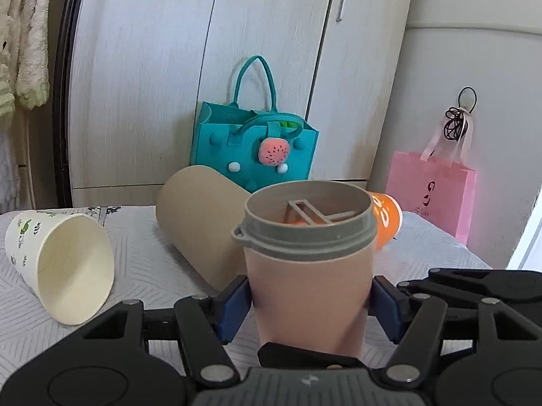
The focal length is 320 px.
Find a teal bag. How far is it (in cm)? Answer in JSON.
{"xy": [257, 149], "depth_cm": 70.2}
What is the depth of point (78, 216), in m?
0.157
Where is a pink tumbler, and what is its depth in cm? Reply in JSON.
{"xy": [307, 237], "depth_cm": 11.1}
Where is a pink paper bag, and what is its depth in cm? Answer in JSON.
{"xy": [434, 188], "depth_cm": 87.9}
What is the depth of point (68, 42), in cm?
52.5
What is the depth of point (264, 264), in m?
0.119
